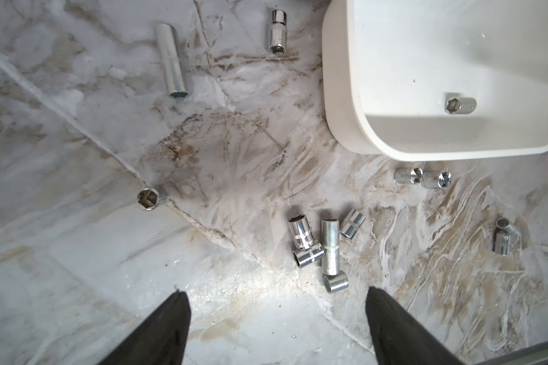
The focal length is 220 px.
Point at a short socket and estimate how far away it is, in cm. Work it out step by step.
Location: (355, 218)
Opposite edges: (343, 235), (359, 212)
Span in the image = √((359 - 343)² + (235 - 212)²) = 28 px
True span ≈ 2.6 cm
Depth = focal length × true span / span in the image = 220 × 2.6 / 28 = 20.4 cm
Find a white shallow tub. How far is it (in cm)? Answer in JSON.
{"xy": [425, 37], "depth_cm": 24.3}
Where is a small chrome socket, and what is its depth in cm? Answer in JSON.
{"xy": [407, 176], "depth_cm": 22.7}
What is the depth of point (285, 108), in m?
0.206
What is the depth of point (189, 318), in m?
0.097
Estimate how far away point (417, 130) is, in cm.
24.3
